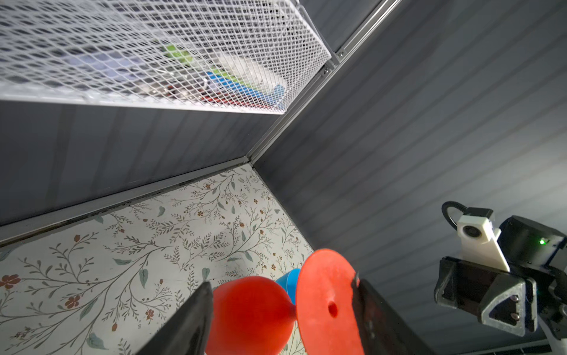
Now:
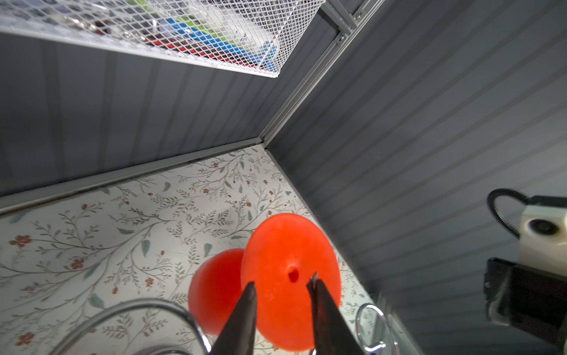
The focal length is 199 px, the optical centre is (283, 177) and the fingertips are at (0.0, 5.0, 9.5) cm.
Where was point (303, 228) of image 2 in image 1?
[335, 263]
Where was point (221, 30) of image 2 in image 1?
[242, 76]
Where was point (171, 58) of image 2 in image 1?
[215, 109]
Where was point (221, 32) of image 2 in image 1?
[241, 77]
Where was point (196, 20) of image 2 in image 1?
[222, 68]
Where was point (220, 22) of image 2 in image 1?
[243, 69]
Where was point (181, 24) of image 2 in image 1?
[217, 75]
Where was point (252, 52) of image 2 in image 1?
[267, 95]
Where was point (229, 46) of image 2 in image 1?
[250, 91]
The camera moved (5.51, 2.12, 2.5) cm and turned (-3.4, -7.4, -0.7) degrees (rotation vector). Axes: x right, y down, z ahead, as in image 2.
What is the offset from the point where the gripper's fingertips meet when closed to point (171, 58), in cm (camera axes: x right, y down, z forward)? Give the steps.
Same point in image 1: (215, 109)
Lens distortion: small
Without the rotation = (215, 109) rotated by (3.4, 7.4, 0.7) degrees = (242, 97)
Shift in x = 242 - 171 = 71 px
Pixels from centre = 242 - 283 = -41 px
Depth = (focal length * move right - pixels from centre * move ahead) / shift = (199 * 5.51 - (-41) * 2.5) / 71 = (1096.49 - (-102.5)) / 71 = 1198.99 / 71 = 16.9 cm
Right of the camera: about -9.6 cm
Down from the camera: about -9.5 cm
From the fingertips = (right, down, depth) - fingertips = (-9.6, -9.5, 16.9) - (0.0, 5.0, 9.5) = (-9.6, -14.5, 7.4) cm
Would closing now pinch that exact spot? no
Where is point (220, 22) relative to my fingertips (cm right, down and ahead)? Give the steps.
Same point in image 1: (243, 69)
Lens distortion: small
Without the rotation = (243, 69) rotated by (3.4, 7.4, 0.7) degrees = (270, 55)
Shift in x = 270 - 220 = 50 px
Pixels from centre = 270 - 283 = -13 px
Depth = (focal length * move right - pixels from centre * move ahead) / shift = (199 * 5.51 - (-13) * 2.5) / 50 = (1096.49 - (-32.5)) / 50 = 1128.99 / 50 = 22.6 cm
Right of the camera: about -7.2 cm
Down from the camera: about -16.5 cm
From the fingertips = (right, down, depth) - fingertips = (-7.2, -16.5, 22.6) - (0.0, 5.0, 9.5) = (-7.2, -21.5, 13.1) cm
Would closing now pinch that exact spot? no
